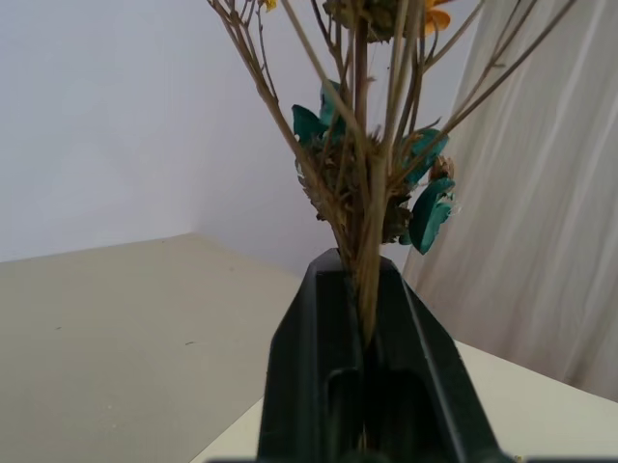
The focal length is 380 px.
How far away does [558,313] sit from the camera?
3.868 ft

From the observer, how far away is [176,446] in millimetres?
302

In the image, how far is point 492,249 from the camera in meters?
1.33

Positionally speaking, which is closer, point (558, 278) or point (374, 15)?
point (374, 15)

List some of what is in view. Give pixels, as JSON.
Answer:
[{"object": "stems", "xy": [366, 280]}]

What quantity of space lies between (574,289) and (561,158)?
0.41m

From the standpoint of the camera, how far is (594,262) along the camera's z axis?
3.631 ft

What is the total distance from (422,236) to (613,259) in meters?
1.30

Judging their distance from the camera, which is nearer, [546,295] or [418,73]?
[418,73]

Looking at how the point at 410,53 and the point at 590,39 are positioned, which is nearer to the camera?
the point at 410,53

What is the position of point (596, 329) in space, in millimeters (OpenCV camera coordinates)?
(845, 285, 1104)

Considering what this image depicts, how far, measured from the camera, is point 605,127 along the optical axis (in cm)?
107.1

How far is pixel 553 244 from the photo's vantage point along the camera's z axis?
46.62 inches

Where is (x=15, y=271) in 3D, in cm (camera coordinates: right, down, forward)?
(-38.9, 5.2, 50.0)

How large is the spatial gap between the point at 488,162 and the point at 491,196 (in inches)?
4.64

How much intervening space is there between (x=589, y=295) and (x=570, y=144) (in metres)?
0.46

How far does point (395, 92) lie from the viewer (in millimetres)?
76

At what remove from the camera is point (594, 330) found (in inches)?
43.54
